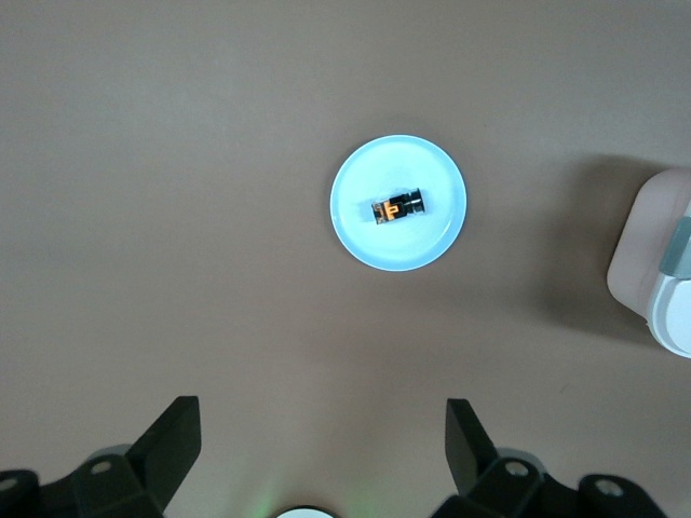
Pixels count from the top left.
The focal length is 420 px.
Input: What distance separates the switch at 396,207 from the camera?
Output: roughly 21.7 in
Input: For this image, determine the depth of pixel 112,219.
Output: roughly 23.7 in
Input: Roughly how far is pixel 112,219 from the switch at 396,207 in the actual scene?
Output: roughly 16.0 in
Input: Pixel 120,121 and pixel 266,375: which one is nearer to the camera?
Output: pixel 120,121
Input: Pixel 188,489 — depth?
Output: roughly 27.9 in
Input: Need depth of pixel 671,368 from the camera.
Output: roughly 25.2 in
